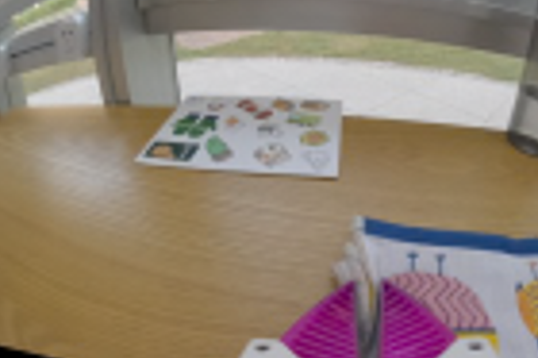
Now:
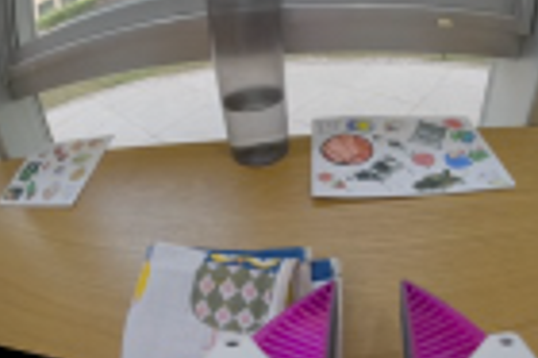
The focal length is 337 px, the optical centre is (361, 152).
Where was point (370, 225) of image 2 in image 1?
out of view
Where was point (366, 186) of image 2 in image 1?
out of view
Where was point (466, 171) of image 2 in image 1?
out of view
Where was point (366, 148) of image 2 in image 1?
out of view
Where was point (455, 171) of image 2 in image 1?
out of view
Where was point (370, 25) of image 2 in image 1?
out of view
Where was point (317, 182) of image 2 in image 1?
out of view
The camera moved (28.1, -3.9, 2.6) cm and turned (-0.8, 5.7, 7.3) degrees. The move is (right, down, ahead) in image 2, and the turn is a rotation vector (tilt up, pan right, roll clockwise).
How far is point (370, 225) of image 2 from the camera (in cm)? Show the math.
Match in image 1: out of view, so can't triangulate
Depth by eye: about 28.6 cm
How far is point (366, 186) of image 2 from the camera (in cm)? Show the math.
Match in image 1: out of view, so can't triangulate
Depth by eye: about 32.5 cm
